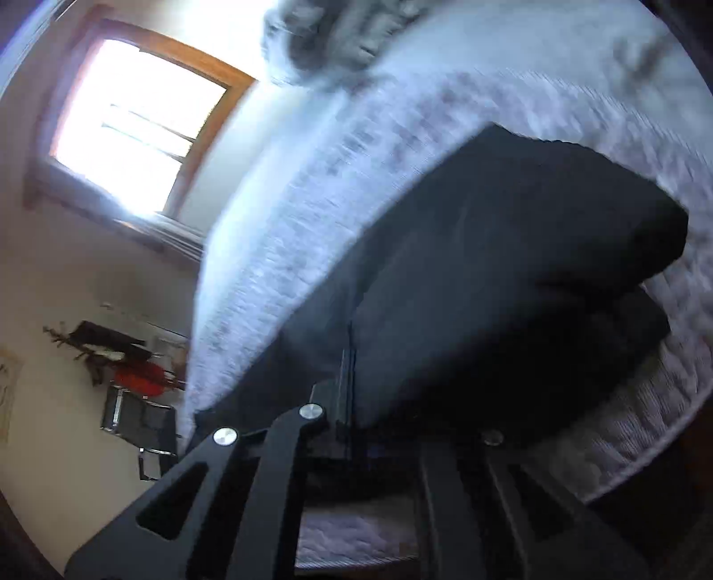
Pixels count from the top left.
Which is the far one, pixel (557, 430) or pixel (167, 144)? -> Pixel (167, 144).
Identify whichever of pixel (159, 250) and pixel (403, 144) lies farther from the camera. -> Pixel (159, 250).
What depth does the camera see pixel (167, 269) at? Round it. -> 2.2 m.
